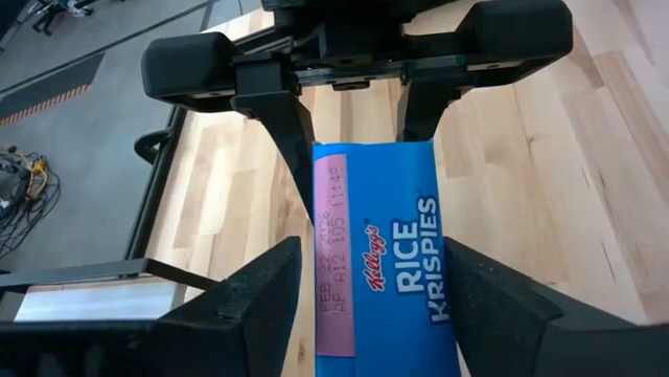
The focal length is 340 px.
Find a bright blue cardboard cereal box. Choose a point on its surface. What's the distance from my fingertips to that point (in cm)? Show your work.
Where the fingertips would meet: at (368, 251), depth: about 11.0 cm
Bright blue cardboard cereal box: at (384, 329), depth: about 9.1 cm
Forward = object depth - fingertip depth = 9.1 - 11.0 = -1.9 cm
Right of the fingertips: about 0.2 cm
Down from the fingertips: about 1.8 cm
Distance = sqrt(forward^2 + right^2 + down^2) = sqrt((-1.9)^2 + 0.2^2 + 1.8^2) = 2.6 cm
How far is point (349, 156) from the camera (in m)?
0.10
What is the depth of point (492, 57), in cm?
13.9
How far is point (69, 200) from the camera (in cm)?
219.2
